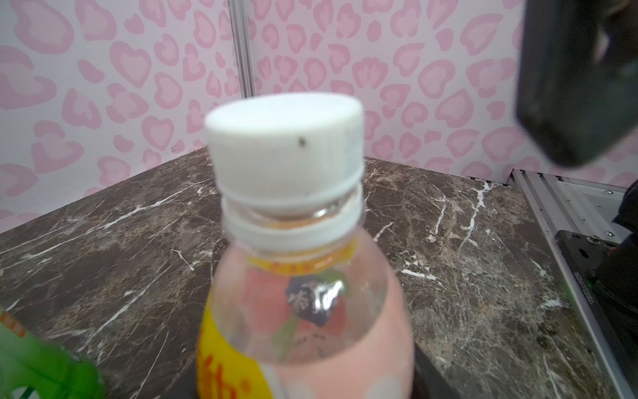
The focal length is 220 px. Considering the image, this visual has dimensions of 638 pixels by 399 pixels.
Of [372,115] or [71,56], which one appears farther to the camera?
[372,115]

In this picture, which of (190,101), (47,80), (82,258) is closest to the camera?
(82,258)

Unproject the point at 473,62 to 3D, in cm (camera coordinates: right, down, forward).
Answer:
(33.0, -25.9, 45.3)

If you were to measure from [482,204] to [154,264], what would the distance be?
0.515 m

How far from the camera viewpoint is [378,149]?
0.621 m

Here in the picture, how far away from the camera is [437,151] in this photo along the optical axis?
554mm

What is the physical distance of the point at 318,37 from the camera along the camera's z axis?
1.883 ft

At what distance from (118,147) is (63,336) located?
1.226ft

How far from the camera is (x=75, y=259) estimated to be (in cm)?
29.1

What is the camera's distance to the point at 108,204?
15.22 inches

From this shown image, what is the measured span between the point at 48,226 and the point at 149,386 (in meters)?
0.329

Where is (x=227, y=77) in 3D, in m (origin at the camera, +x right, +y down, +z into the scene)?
(-0.247, -0.329, 0.652)

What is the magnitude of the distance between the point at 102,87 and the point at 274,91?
0.409 meters

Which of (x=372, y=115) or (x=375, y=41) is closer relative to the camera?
(x=375, y=41)

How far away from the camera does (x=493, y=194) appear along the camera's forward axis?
1.366 ft

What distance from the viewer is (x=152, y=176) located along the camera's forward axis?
466 millimetres

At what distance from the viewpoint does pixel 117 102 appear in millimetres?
445

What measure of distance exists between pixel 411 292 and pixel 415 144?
1.375 feet

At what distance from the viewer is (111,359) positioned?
0.201m

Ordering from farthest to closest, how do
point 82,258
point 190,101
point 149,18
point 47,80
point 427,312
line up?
point 190,101 → point 149,18 → point 47,80 → point 82,258 → point 427,312

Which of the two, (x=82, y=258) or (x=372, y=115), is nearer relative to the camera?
(x=82, y=258)

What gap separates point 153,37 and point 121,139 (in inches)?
8.46

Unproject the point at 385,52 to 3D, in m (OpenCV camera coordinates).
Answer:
(0.171, -0.318, 0.518)
